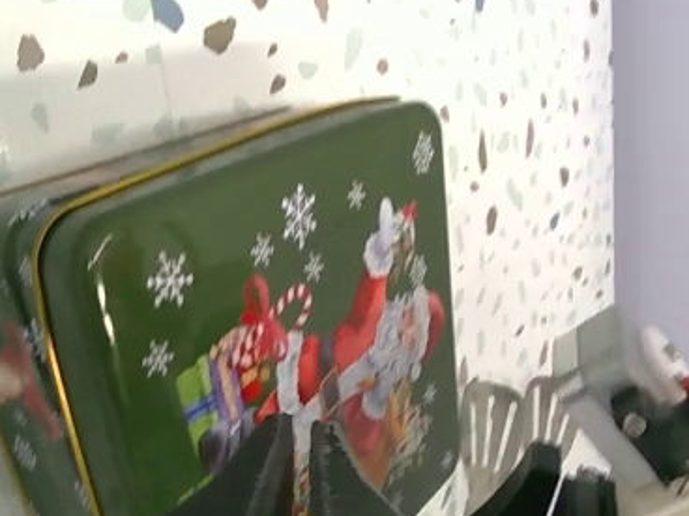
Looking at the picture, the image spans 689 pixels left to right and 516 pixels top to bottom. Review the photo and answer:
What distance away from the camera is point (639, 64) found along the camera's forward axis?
67.3 cm

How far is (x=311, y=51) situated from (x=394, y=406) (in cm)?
16.0

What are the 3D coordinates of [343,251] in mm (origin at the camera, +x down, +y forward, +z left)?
(-2, 240, 0)

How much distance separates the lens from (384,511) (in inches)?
3.62

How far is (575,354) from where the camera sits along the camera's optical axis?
0.214 meters

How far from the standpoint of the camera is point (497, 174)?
0.484 m

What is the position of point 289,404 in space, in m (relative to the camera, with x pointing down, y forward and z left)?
(0.046, 0.224, 0.017)

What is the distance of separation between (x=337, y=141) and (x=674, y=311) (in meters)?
0.580

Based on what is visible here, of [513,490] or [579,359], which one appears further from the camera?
[513,490]

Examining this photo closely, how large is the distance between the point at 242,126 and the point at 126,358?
140 millimetres

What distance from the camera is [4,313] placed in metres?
0.178

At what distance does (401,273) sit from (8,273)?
144 mm

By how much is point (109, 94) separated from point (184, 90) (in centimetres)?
3.3

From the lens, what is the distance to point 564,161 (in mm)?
581

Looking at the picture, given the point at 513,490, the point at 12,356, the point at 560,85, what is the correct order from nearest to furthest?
the point at 12,356 < the point at 513,490 < the point at 560,85

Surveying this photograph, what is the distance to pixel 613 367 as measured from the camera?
196 mm

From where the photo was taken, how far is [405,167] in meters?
0.269

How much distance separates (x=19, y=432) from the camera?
20.4cm

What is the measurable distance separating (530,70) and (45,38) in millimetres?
372

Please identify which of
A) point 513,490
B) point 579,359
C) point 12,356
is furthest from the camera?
point 513,490

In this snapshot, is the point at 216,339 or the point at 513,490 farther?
the point at 513,490

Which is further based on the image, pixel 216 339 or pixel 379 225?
pixel 379 225

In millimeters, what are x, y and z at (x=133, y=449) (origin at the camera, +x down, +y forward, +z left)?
(48, 177, 52)
